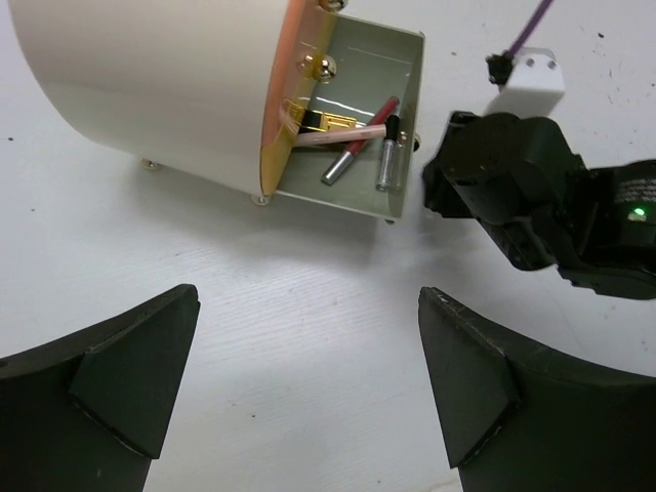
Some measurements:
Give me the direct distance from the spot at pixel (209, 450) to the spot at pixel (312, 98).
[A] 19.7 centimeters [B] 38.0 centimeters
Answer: [B] 38.0 centimeters
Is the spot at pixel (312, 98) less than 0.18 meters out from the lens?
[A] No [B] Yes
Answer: [A] No
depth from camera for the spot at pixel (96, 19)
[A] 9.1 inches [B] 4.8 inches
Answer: [A] 9.1 inches
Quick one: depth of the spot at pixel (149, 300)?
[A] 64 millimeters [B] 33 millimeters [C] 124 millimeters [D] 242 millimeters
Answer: [C] 124 millimeters
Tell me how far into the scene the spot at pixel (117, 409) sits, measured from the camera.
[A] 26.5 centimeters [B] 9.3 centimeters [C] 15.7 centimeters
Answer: [B] 9.3 centimeters
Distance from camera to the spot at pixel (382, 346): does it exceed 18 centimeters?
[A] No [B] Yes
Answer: [B] Yes
